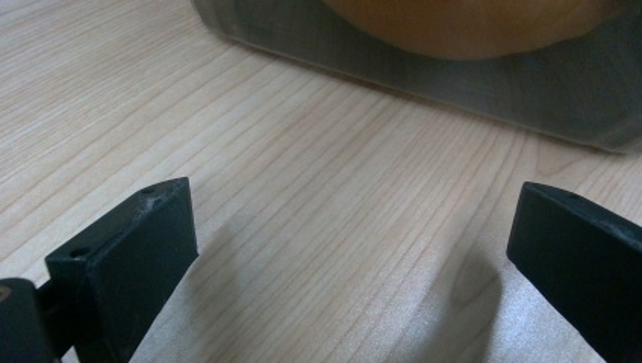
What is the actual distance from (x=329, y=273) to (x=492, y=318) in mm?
49

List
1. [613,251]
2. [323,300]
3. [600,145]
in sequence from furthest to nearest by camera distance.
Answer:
[600,145]
[323,300]
[613,251]

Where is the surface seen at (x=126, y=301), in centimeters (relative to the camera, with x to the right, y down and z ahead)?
(-3.7, 2.3, 6.2)

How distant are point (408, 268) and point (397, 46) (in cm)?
7.6

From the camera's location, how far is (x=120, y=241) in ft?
0.20

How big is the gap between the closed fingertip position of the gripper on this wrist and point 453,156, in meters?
0.04

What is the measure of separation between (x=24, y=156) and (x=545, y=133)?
190 mm

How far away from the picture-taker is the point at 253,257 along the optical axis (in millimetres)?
100

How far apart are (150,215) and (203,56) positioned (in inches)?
3.67

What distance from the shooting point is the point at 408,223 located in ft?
0.35

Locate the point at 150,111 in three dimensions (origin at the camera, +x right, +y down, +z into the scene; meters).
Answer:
(-0.065, -0.027, 0.124)

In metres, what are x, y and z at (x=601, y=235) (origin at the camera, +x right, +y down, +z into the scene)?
(0.056, 0.011, 0.065)

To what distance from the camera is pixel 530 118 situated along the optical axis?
122 millimetres

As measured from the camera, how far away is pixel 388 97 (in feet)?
0.43

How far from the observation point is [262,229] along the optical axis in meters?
0.10

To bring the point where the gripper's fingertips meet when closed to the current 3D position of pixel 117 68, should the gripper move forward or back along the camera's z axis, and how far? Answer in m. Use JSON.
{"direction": "forward", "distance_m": 0.020}

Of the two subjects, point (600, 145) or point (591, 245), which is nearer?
point (591, 245)

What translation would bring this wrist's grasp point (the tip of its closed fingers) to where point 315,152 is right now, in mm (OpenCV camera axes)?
(-11, -18, 5)

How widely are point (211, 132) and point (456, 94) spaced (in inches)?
3.68

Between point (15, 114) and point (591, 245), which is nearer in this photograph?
point (591, 245)

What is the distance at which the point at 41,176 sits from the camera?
4.35 inches

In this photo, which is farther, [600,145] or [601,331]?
[600,145]

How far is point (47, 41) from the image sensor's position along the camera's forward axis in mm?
140

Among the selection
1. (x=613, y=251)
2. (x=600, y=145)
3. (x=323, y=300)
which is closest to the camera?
(x=613, y=251)

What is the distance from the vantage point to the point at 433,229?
10.6 cm

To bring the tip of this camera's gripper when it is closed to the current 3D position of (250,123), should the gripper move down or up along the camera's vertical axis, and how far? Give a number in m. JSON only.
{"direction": "up", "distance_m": 0.029}

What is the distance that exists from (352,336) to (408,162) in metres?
0.06
